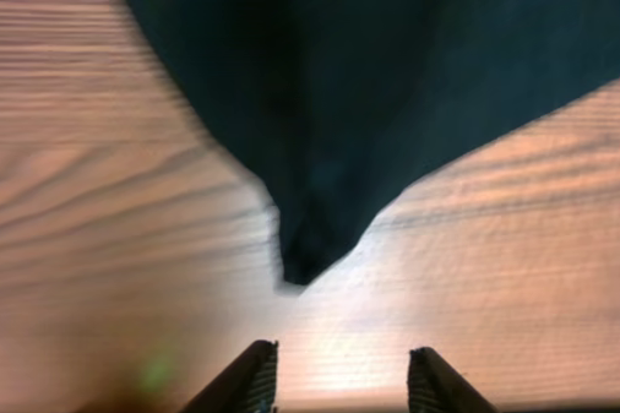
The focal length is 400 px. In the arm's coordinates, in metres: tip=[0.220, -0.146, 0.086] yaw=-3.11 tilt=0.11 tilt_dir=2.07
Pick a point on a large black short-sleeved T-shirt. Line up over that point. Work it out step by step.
Large black short-sleeved T-shirt: pixel (357, 99)
Where the gripper would land: (334, 182)
Error right in the image ≈ 0.009 m
Error up in the image ≈ 0.036 m
Image right, in the arm's axes = (cos(yaw), sin(yaw)) = (cos(-3.11), sin(-3.11)) = (-1.000, -0.032)
Image up, in the arm's axes = (-sin(yaw), cos(yaw)) = (0.032, -1.000)
Move = error right · image right + error up · image up = 0.009 · (-1.000, -0.032) + 0.036 · (0.032, -1.000) = (-0.008, -0.036) m
Goal = tip + move = (0.220, -0.146) + (-0.008, -0.036) = (0.212, -0.182) m
Length of the move = √((-0.008)² + (-0.036)²) = 0.037 m
Lined up before the move (within 0.02 m)? 0.037 ≥ 0.02, so no
